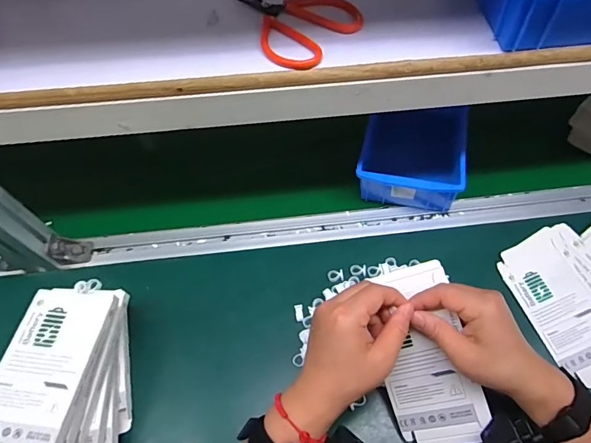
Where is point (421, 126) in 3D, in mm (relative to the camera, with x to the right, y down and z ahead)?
(200, -150, 656)

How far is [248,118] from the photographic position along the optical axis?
1.390 ft

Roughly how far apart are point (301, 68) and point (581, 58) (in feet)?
0.85

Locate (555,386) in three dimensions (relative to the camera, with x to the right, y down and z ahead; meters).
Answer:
(0.218, 0.139, 0.330)

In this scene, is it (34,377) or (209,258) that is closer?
(34,377)

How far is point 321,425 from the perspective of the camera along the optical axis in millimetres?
339

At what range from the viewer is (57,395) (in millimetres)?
396

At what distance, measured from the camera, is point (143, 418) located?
1.488 feet

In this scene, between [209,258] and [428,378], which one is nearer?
[428,378]

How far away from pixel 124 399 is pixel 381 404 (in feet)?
0.86

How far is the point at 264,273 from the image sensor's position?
0.52 m

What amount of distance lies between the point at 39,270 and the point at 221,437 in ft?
0.98

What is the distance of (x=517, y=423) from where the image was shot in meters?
0.35

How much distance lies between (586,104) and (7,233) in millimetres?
721

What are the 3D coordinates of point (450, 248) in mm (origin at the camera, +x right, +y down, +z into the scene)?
(192, 34, 504)

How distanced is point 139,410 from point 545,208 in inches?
21.43

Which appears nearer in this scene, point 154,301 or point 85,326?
point 85,326

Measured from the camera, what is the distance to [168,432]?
44.4cm

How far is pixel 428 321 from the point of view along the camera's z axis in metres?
0.37

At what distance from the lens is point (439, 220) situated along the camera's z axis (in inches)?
21.47

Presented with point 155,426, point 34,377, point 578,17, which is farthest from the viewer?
point 155,426

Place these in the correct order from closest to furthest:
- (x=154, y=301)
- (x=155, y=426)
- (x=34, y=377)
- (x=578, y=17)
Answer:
(x=578, y=17) → (x=34, y=377) → (x=155, y=426) → (x=154, y=301)

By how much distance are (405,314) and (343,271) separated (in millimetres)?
154
